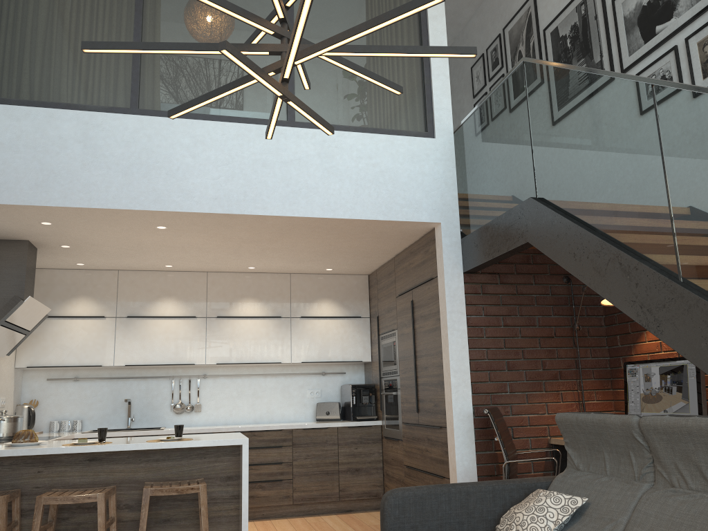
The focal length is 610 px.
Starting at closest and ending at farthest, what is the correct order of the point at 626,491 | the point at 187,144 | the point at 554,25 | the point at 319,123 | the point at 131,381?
the point at 319,123, the point at 626,491, the point at 187,144, the point at 554,25, the point at 131,381

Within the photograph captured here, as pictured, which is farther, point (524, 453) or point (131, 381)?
point (131, 381)

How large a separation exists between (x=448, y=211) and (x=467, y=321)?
864 millimetres

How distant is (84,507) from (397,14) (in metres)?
3.72

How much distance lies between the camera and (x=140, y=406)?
618 centimetres

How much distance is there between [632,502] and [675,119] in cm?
166

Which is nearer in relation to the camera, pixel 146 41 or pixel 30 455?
pixel 30 455

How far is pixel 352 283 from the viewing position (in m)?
6.67

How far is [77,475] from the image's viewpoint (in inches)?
157

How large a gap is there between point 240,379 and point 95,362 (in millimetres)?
1441

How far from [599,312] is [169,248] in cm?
364

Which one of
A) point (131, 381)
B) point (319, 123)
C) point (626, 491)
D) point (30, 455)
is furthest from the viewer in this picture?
point (131, 381)

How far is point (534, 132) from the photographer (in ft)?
12.6

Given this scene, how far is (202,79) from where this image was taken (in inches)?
180

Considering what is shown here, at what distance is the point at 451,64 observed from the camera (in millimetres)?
8067

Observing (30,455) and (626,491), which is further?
(30,455)

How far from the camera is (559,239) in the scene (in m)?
3.48

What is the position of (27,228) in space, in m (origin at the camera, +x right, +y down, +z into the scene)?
(-2.44, -0.28, 4.57)

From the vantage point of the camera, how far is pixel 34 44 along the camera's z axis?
14.2ft

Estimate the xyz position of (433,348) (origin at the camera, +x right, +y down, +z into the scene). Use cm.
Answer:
(63, 65, 485)

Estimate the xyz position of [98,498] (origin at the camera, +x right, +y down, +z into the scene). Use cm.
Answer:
(-147, 135, 354)

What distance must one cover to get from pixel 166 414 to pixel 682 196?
5208 mm

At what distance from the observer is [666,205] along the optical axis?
275cm
